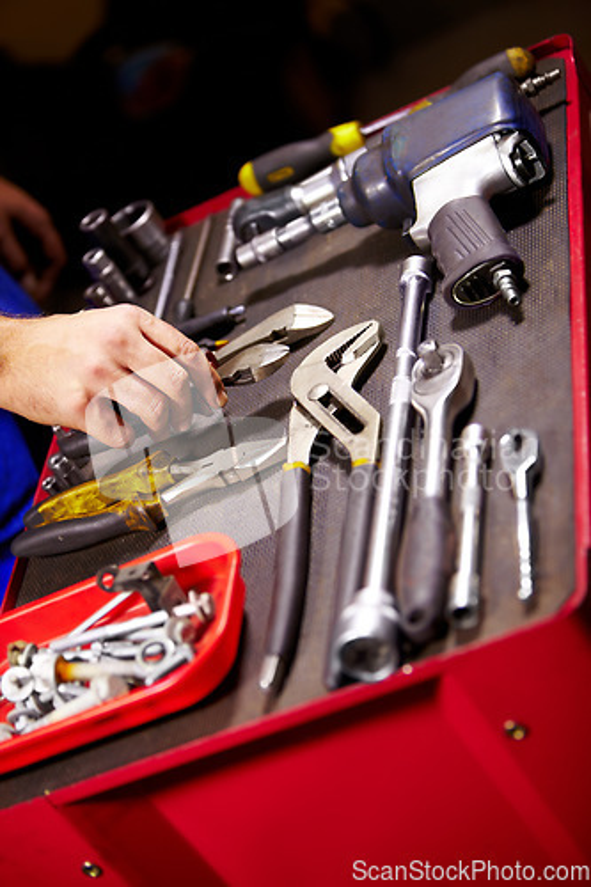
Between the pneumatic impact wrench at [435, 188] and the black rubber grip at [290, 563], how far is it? 29.9cm
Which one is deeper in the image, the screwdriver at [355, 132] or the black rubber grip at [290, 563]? The screwdriver
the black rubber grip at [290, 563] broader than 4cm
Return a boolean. False
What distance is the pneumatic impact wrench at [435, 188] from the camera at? 92.7cm
